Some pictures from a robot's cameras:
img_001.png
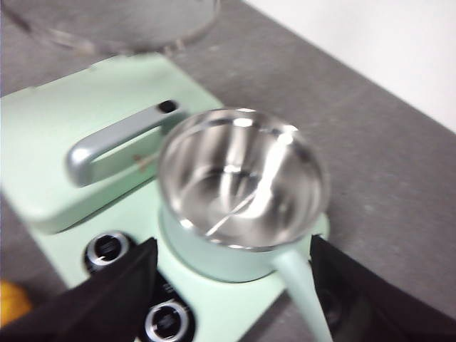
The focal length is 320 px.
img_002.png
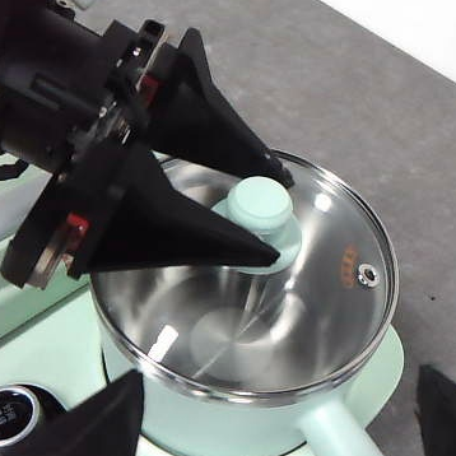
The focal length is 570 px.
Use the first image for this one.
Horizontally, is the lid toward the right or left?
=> left
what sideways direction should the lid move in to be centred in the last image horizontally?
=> left
